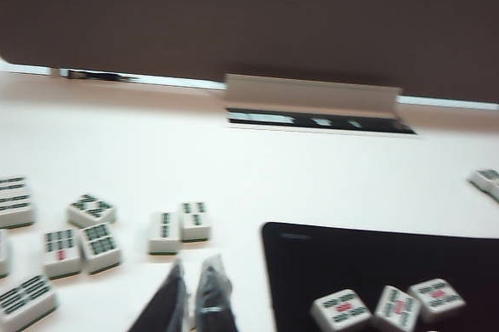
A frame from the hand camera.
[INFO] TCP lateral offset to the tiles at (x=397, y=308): 17 centimeters right.
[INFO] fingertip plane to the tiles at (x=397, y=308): 18 centimeters.
